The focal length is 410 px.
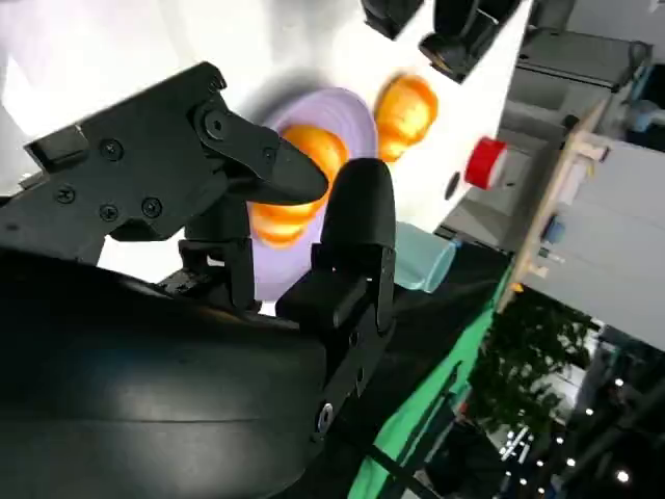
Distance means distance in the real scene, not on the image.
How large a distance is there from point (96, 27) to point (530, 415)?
4.472m

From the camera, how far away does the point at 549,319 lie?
3639 millimetres

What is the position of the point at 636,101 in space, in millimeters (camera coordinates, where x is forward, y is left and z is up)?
(1858, -1400, 705)

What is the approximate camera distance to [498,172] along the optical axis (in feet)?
2.658

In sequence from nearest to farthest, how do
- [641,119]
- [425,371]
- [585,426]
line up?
1. [425,371]
2. [641,119]
3. [585,426]

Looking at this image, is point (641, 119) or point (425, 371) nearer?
point (425, 371)

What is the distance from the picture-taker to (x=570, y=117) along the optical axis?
175.6 cm

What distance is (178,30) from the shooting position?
21.8 centimetres

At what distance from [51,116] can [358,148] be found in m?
0.267

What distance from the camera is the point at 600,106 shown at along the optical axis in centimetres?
166.9

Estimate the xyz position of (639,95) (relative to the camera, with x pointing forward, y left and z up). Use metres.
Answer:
(1.903, -1.449, 0.751)

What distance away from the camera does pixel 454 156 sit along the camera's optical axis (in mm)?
695

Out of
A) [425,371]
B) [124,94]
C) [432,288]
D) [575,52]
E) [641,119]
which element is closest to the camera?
[124,94]

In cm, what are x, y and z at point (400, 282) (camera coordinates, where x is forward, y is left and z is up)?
(54.6, -9.1, -3.8)

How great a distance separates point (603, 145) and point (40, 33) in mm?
2103

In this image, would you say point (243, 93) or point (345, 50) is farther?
point (345, 50)

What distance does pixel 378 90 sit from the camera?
41.0 cm

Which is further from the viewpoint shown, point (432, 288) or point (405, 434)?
point (405, 434)

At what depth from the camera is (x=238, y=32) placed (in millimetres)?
248

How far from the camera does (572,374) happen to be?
391.9 centimetres

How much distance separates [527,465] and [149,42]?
509.7cm

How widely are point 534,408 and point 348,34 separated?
14.119 ft

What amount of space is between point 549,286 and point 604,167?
87.5 centimetres
